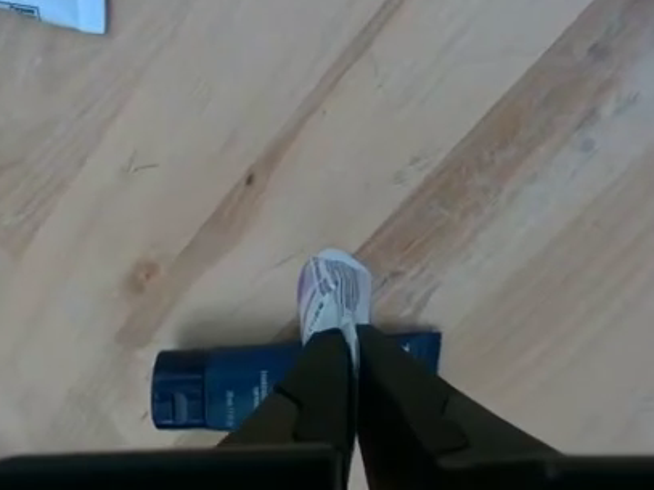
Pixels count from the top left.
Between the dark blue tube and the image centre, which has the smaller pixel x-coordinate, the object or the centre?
the object

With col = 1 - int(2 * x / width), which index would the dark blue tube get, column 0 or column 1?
column 1

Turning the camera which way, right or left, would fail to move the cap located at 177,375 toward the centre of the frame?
right

